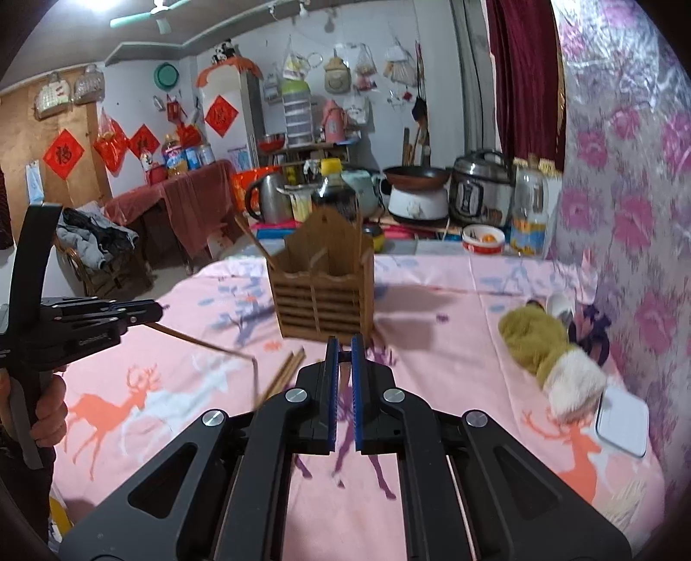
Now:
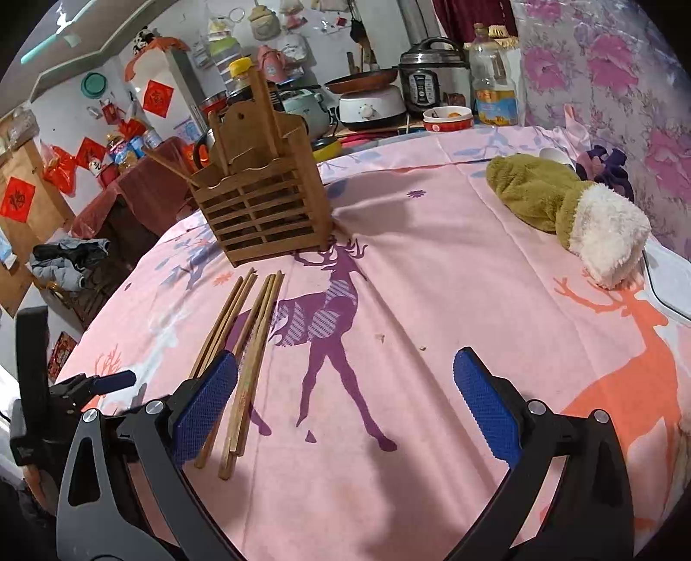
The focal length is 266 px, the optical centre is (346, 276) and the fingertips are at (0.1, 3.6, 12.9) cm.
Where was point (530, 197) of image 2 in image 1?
[525, 348]
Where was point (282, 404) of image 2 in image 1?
[323, 460]
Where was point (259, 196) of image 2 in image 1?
[326, 298]
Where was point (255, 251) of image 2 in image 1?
[306, 334]
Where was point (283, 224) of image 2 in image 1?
[337, 323]
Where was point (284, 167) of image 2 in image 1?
[354, 285]
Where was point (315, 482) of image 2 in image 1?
[340, 511]
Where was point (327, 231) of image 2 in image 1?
[368, 334]
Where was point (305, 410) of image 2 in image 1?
[339, 467]
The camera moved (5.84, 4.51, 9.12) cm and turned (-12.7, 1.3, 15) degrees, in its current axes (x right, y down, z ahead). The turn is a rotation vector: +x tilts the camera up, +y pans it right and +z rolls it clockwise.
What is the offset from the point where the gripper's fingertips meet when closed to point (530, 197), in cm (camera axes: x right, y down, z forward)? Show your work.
Match in image 1: (525, 348)
Lens distortion: too large to triangulate
Estimated depth ≈ 20.4 cm
Right of the camera ≈ 17.8 cm
Down from the camera ≈ -7.6 cm
Offset = (right, down, depth) - fingertips = (17.8, -7.6, 20.4) - (0.1, 3.6, 12.9) = (17.7, -11.2, 7.5) cm
If I closed now, would that point be between the fingertips? no
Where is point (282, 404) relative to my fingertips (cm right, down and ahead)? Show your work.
Match in image 1: (323, 460)
Lens distortion: too large to triangulate
Estimated depth ≈ 16.9 cm
Right of the camera ≈ -4.5 cm
Down from the camera ≈ 9.1 cm
Offset = (right, down, depth) - fingertips = (-4.5, 9.1, 16.9) - (0.1, 3.6, 12.9) = (-4.6, 5.5, 4.0) cm
If I closed now, would that point be between the fingertips? no
